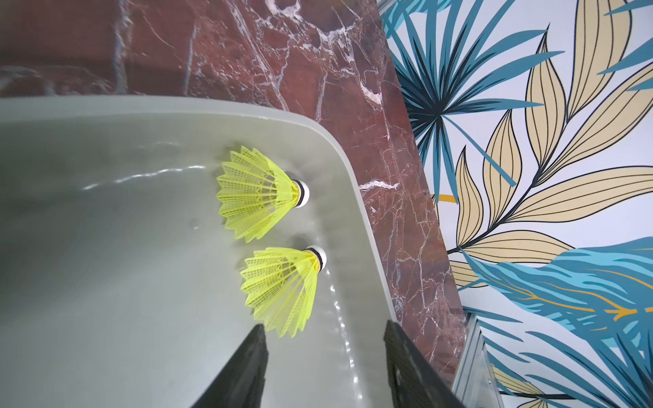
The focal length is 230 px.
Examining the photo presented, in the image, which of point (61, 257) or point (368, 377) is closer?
point (61, 257)

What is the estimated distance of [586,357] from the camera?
1.460ft

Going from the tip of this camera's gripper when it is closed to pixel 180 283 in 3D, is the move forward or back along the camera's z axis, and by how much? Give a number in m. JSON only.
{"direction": "forward", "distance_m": 0.063}

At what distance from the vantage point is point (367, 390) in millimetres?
255

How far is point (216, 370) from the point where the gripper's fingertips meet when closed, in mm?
123

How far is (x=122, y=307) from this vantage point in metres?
0.137

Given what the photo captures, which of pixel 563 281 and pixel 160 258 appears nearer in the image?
pixel 160 258

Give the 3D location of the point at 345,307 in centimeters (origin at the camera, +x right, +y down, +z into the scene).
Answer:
(2.2, 10.9, 25.4)

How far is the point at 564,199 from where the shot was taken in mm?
406

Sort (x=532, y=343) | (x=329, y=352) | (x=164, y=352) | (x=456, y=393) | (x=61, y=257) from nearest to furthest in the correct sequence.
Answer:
(x=61, y=257) < (x=164, y=352) < (x=329, y=352) < (x=456, y=393) < (x=532, y=343)

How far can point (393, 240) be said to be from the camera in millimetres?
367

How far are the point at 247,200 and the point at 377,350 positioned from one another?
0.639 feet

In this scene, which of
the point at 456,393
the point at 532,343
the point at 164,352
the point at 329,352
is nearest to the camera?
the point at 164,352

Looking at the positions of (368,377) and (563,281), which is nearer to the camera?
(368,377)

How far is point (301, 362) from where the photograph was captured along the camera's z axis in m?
0.213

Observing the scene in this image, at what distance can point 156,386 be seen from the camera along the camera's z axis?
0.466ft

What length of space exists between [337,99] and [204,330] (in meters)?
0.294

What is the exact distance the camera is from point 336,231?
23.9cm

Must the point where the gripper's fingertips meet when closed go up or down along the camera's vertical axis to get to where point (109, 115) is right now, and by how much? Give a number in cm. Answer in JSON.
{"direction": "up", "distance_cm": 8.7}

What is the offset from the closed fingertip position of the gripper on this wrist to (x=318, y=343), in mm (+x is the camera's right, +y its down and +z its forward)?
(-7, 81, 134)

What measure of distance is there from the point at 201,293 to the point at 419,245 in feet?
1.221

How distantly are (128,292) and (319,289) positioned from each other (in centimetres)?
15.6

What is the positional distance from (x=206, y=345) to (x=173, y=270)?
0.056 m

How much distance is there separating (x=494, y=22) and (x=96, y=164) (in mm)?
585

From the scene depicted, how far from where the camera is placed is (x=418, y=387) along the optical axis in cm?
6.4

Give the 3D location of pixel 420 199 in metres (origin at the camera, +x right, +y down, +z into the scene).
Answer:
(0.191, -0.008, 0.463)

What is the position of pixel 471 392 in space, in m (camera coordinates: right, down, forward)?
(0.301, 0.365, 0.469)
